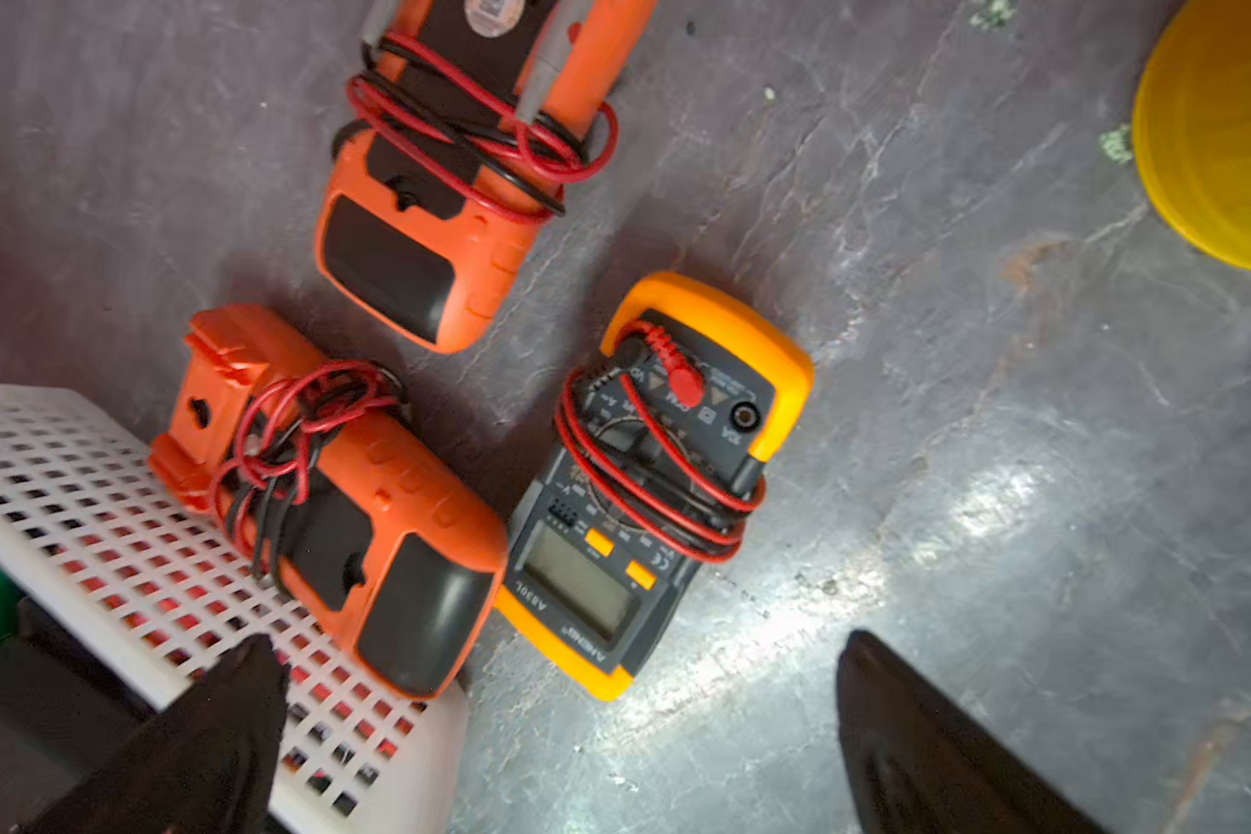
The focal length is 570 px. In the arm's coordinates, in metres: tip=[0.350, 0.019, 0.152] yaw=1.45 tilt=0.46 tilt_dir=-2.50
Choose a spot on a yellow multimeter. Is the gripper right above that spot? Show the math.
Yellow multimeter: pixel (642, 494)
Where the gripper would land: (647, 475)
Gap right in the picture ≈ -0.001 m
Gap up in the picture ≈ -0.005 m
Picture right, in the arm's axes = (cos(yaw), sin(yaw)) = (cos(1.45), sin(1.45)) = (0.121, 0.993)
Picture up, in the arm's axes = (-sin(yaw), cos(yaw)) = (-0.993, 0.121)
Move = gap right · picture right + gap up · picture up = -0.001 · (0.121, 0.993) + (-0.005) · (-0.993, 0.121) = (0.005, -0.002) m
Target = tip + move = (0.350, 0.019) + (0.005, -0.002) = (0.355, 0.017) m
Distance to move = √(0.005² + (-0.002)²) = 0.005 m
Lined up (within 0.02 m)? 0.005 < 0.02, so yes
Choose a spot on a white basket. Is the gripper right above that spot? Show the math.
White basket: pixel (30, 469)
Where the gripper would land: (647, 475)
Gap right in the picture ≈ -0.242 m
Gap up in the picture ≈ -0.016 m
Picture right, in the arm's axes = (cos(yaw), sin(yaw)) = (cos(1.45), sin(1.45)) = (0.121, 0.993)
Picture up, in the arm's axes = (-sin(yaw), cos(yaw)) = (-0.993, 0.121)
Move = gap right · picture right + gap up · picture up = -0.242 · (0.121, 0.993) + (-0.016) · (-0.993, 0.121) = (-0.013, -0.242) m
Target = tip + move = (0.350, 0.019) + (-0.013, -0.242) = (0.337, -0.223) m
Distance to move = √((-0.013)² + (-0.242)²) = 0.242 m
Lined up (within 0.02 m)? 0.242 ≥ 0.02, so no
